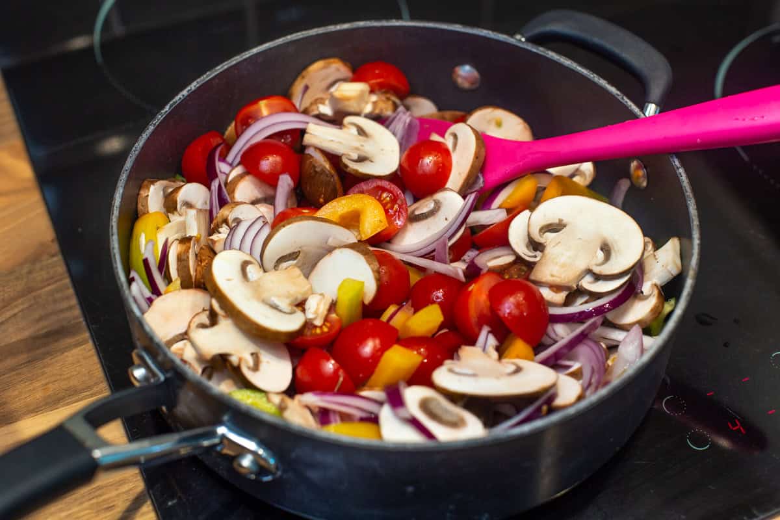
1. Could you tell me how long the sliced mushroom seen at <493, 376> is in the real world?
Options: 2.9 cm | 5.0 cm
5.0 cm
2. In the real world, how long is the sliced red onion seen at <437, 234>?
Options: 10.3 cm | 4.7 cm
4.7 cm
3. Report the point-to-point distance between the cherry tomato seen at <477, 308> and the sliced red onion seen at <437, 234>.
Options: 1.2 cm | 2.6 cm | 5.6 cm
5.6 cm
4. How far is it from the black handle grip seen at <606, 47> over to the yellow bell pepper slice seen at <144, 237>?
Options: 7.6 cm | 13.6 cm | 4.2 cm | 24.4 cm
24.4 cm
